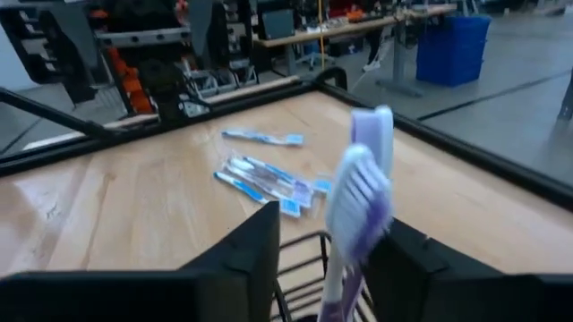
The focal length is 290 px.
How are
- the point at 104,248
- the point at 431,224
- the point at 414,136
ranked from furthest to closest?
1. the point at 414,136
2. the point at 104,248
3. the point at 431,224

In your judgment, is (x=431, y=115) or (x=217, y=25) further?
(x=431, y=115)

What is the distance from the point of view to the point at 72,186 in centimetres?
49.3

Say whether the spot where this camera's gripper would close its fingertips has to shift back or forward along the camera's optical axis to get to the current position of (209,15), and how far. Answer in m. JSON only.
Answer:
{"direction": "forward", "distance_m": 0.123}

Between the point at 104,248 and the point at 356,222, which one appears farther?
the point at 104,248

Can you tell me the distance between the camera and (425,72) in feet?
10.66

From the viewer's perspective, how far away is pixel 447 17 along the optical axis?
2822 millimetres

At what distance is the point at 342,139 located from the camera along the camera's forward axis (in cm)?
49.9

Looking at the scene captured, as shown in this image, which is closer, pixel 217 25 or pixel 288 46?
pixel 217 25

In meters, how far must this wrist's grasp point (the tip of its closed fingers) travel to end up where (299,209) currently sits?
0.24

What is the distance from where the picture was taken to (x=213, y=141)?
567mm

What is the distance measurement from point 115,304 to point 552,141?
8.530 ft

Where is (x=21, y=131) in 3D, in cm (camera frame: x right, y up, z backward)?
(-307.7, 36.0, -328.6)

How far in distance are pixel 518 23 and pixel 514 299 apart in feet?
22.31

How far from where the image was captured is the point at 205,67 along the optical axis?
0.23 meters

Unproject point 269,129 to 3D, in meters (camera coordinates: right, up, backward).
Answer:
(-0.036, 0.067, -0.584)

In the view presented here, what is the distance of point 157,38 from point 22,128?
14.289ft

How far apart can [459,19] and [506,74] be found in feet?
2.85

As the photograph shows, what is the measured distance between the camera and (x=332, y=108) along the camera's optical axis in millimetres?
631

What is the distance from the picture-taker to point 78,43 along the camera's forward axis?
0.651ft

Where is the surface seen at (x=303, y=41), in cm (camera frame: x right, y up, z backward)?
(12.3, 96.2, -229.0)

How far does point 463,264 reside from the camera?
6.0 cm

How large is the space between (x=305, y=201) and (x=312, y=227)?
0.04 metres

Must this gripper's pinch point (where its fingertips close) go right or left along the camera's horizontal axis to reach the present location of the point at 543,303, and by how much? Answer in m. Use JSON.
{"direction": "right", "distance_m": 0.021}

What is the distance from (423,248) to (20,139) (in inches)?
169.12

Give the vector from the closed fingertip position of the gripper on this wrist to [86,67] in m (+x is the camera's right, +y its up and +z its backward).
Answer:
(-0.144, 0.081, -0.080)

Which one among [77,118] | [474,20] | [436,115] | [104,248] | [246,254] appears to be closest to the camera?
[246,254]
